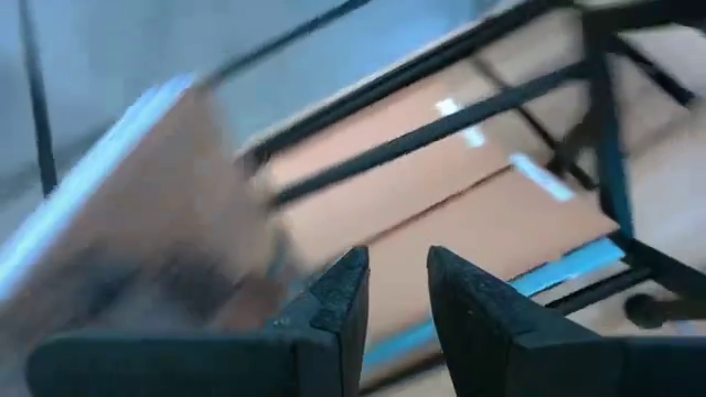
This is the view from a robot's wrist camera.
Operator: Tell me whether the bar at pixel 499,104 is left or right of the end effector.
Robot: right
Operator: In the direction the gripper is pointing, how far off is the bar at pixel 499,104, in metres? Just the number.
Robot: 0.189
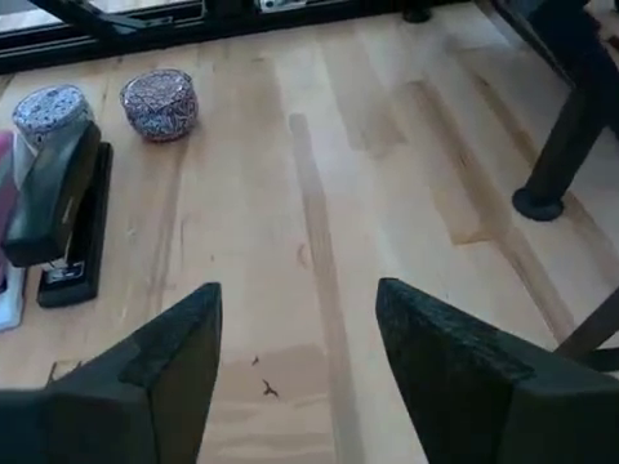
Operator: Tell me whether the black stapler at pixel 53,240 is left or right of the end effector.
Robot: left
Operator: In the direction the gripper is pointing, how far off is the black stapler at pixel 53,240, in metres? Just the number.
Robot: 0.122
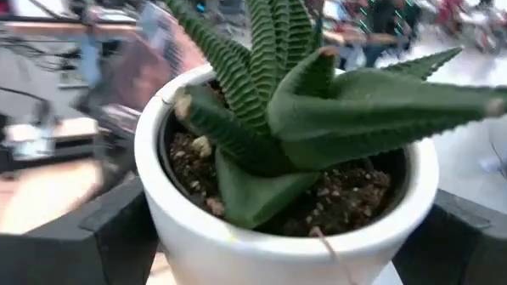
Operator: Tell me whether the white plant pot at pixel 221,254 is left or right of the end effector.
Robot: left
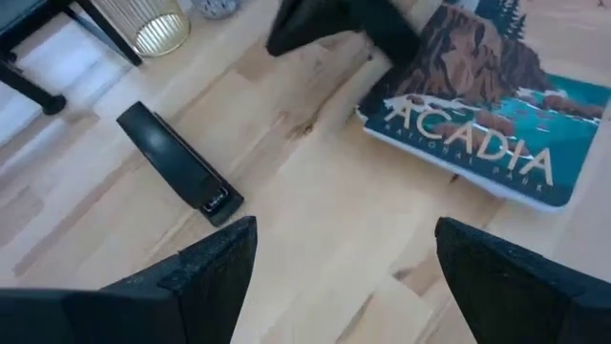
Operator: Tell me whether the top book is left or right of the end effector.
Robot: right
